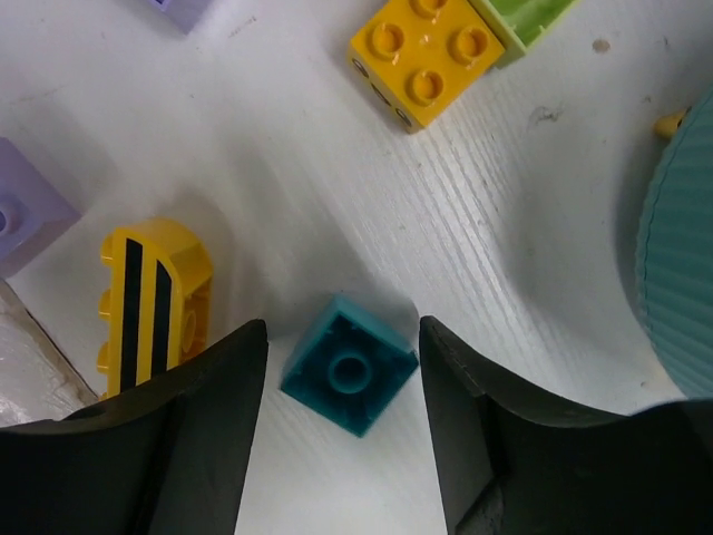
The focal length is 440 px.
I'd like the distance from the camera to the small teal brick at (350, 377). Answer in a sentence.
From where the picture was taken, the small teal brick at (350, 377) is about 0.138m away.

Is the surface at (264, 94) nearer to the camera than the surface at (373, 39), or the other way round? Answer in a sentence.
Looking at the surface at (373, 39) and the surface at (264, 94), the camera sits closer to the surface at (373, 39).

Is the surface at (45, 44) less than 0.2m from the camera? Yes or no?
Yes.

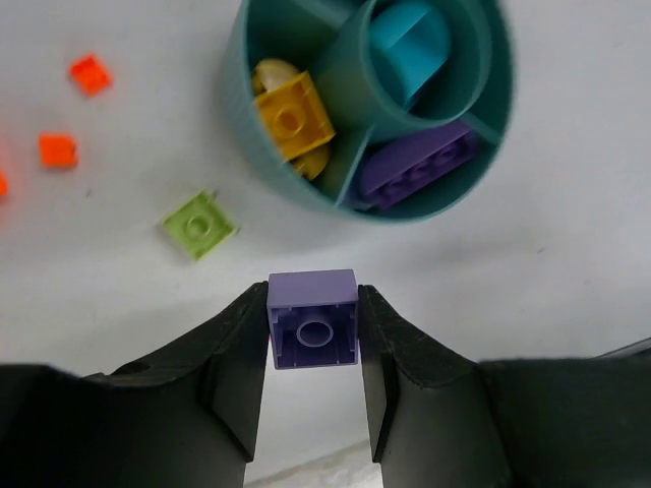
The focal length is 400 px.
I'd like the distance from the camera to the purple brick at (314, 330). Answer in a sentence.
From where the picture was taken, the purple brick at (314, 330) is about 0.147m away.

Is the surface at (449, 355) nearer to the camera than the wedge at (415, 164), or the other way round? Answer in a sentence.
Looking at the wedge at (415, 164) and the surface at (449, 355), the camera sits closer to the surface at (449, 355).

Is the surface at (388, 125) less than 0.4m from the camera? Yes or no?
Yes.

